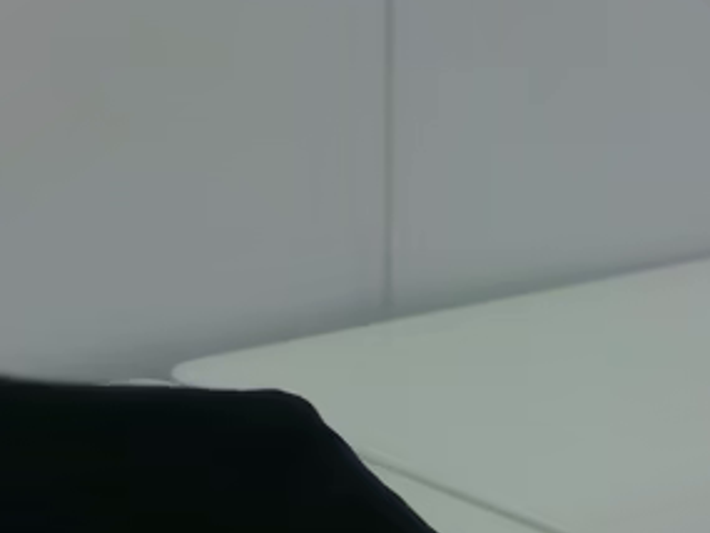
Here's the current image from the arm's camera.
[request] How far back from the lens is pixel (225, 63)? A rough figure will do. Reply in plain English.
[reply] The depth is 867 millimeters.
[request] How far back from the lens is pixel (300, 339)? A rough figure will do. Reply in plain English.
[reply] The depth is 928 millimeters.
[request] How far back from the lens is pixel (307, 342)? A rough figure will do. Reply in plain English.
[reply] The depth is 917 millimeters.
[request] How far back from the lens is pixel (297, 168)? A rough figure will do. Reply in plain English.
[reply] The depth is 911 millimeters.
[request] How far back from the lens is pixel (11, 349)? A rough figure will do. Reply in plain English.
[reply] The depth is 819 millimeters.
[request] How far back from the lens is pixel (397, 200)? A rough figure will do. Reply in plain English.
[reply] The depth is 962 millimeters.
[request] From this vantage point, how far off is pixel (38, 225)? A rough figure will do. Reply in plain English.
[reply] About 816 millimeters.
